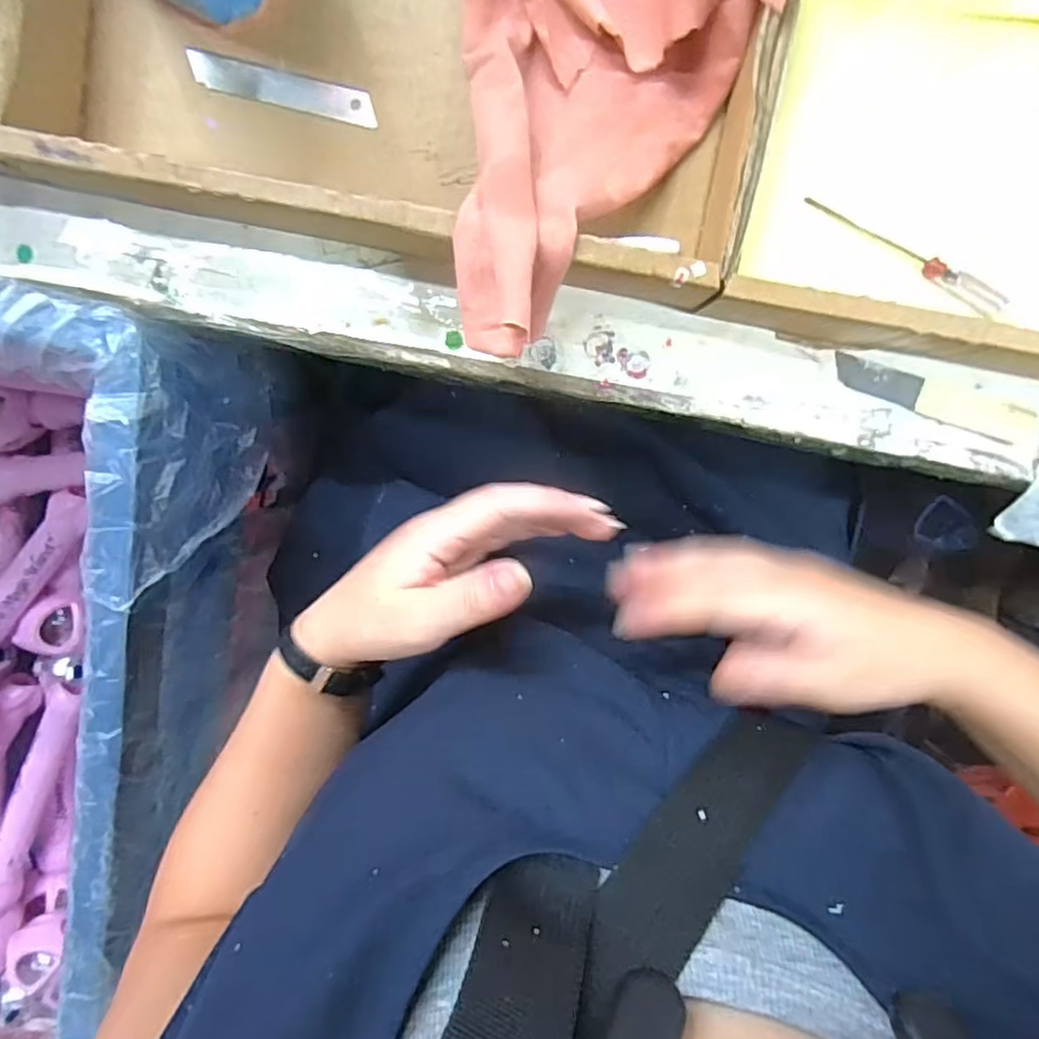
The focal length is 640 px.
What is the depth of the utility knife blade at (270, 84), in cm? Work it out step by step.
Endpoints: (188, 66), (375, 112)
Actual span ≈ 10.0 cm
Span in the image = √((375 − 188)² + (112 − 66)²) = 193 px
Depth = focal length × actual span ÷ span in the image = 640 × 10.0 ÷ 193 = 33.2 cm
